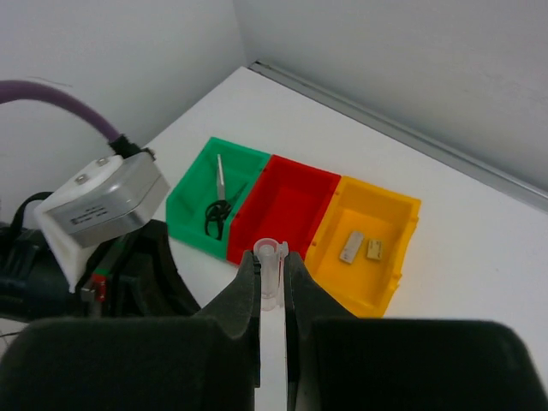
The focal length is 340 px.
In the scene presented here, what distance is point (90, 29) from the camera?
1.974ft

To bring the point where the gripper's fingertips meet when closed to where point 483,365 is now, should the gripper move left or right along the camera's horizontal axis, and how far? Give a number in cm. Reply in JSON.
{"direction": "right", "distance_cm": 2.1}

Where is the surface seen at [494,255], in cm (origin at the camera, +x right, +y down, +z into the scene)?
(32.0, 7.1, 49.3)

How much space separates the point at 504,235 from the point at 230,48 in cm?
74.3

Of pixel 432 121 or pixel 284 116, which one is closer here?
pixel 432 121

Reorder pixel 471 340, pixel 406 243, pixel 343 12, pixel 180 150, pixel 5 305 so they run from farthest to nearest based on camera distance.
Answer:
pixel 180 150
pixel 343 12
pixel 406 243
pixel 5 305
pixel 471 340

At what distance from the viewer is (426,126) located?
0.649 metres

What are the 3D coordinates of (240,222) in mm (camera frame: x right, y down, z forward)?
(-56, 22, 500)

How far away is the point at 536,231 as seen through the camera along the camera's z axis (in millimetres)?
502

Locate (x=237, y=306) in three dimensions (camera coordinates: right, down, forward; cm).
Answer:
(-1.0, 2.5, 8.6)

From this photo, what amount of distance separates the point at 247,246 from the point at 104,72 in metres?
0.457

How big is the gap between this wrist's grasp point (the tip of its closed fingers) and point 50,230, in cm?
10.5

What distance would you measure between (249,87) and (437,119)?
404 mm

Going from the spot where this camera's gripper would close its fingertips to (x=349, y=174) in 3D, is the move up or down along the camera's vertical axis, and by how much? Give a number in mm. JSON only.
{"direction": "up", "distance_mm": 83}

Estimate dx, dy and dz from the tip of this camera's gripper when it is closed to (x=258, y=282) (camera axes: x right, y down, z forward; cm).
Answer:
(-0.4, 0.0, -4.3)

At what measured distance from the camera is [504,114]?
531 mm

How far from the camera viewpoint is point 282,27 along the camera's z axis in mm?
735

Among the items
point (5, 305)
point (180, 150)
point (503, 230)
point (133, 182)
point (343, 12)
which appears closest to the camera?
point (133, 182)

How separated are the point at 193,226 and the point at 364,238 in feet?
0.955

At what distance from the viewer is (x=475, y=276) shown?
0.482m

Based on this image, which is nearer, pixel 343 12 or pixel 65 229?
pixel 65 229

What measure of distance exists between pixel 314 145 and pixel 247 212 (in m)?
0.220

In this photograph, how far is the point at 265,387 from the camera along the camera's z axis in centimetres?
44.7

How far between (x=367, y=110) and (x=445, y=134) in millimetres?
161

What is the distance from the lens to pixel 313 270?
1.593ft

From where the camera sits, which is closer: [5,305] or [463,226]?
[5,305]

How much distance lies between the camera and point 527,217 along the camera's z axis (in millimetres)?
515
